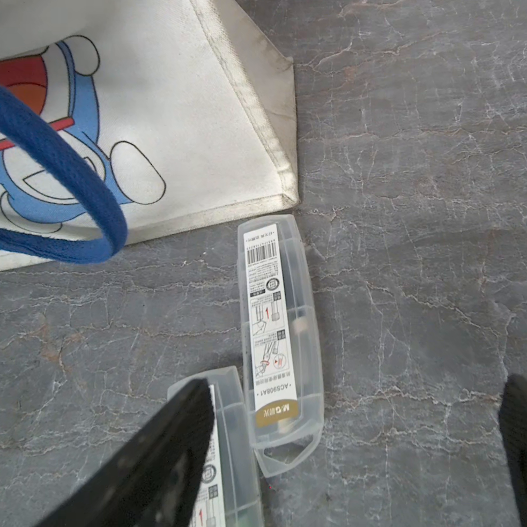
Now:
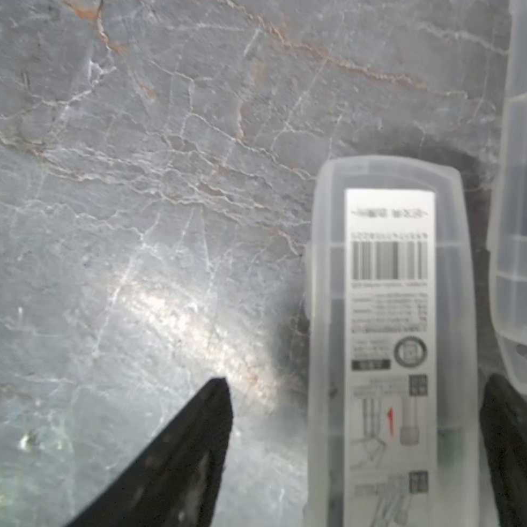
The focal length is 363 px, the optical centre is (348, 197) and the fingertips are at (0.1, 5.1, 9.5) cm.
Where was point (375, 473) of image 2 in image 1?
out of view
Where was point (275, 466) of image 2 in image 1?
out of view
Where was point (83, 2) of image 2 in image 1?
[52, 352]
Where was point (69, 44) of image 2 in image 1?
[43, 377]
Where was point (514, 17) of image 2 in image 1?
[240, 290]
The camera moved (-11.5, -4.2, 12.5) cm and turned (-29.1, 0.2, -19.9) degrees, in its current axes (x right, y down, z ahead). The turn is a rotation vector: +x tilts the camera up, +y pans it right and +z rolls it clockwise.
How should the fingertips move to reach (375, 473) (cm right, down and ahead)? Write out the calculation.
Same point in image 1: out of view, so can't triangulate
Depth: about 9.4 cm
Right of the camera: about 0.7 cm
Down from the camera: about 6.7 cm
From the fingertips = (right, down, depth) - fingertips = (0.7, 6.7, 9.4) - (0.1, 5.1, 9.5) = (0.6, 1.6, -0.1) cm
Between the fingers? maybe
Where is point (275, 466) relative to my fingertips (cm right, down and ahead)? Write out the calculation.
Same point in image 1: out of view, so can't triangulate
Depth: about 11.8 cm
Right of the camera: about -2.4 cm
Down from the camera: about 8.2 cm
From the fingertips = (right, down, depth) - fingertips = (-2.4, 8.2, 11.8) - (0.1, 5.1, 9.5) = (-2.5, 3.1, 2.3) cm
Between the fingers? no
